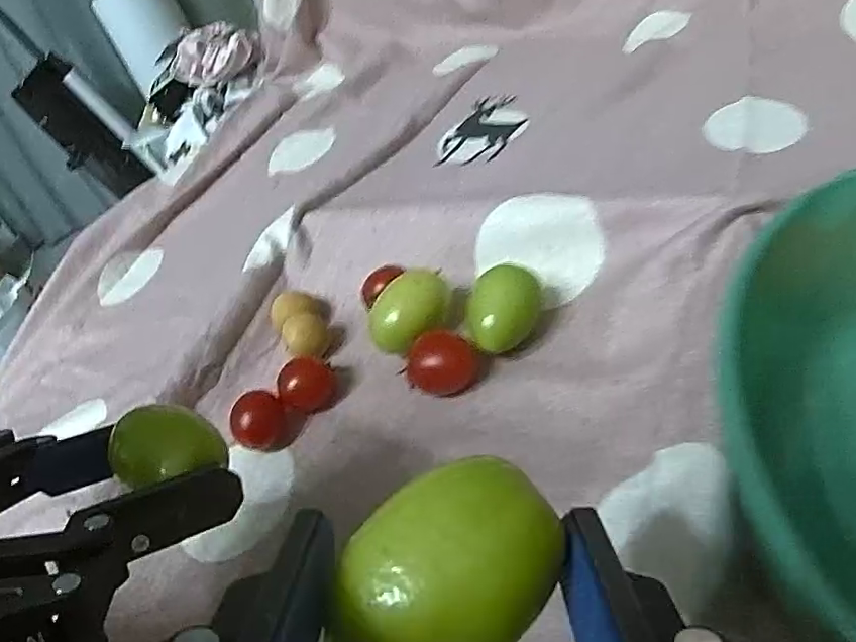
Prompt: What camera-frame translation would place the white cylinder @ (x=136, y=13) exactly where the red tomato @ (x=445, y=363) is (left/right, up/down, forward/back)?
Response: Right by 64.3 cm, down by 72.5 cm and back by 72.3 cm.

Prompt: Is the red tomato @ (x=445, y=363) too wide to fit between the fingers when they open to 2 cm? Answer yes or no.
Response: Yes.

